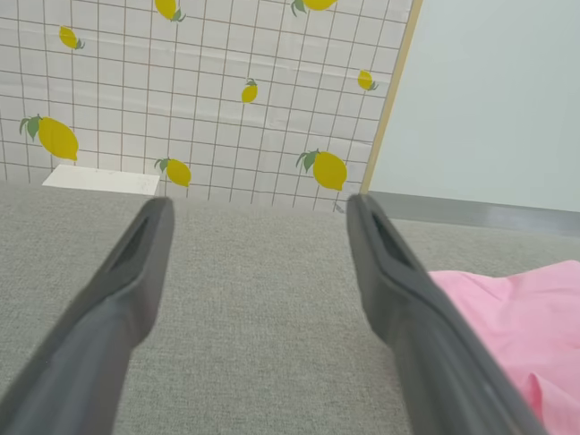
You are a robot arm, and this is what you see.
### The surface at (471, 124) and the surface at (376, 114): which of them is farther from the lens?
surface at (471, 124)

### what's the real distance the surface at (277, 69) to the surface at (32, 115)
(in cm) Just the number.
50.9

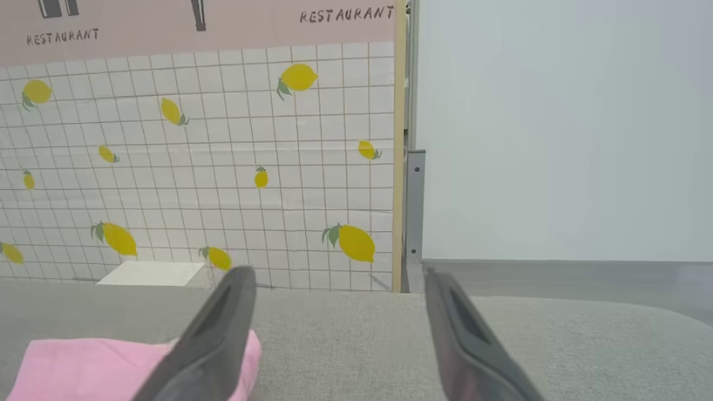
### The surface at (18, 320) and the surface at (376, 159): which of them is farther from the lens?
surface at (376, 159)

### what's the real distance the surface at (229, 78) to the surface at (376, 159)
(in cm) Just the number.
33.5

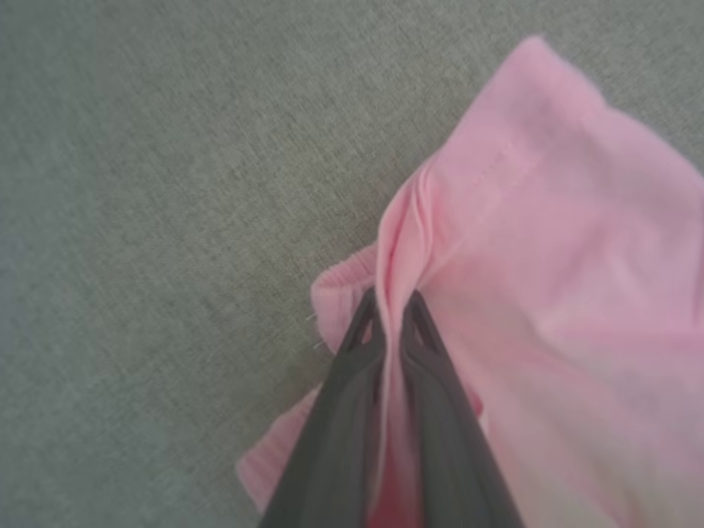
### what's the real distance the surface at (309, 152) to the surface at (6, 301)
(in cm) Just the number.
10.8

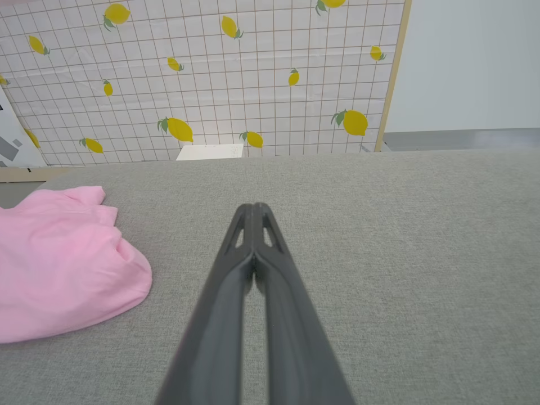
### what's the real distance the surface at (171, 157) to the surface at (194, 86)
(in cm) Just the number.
28.4

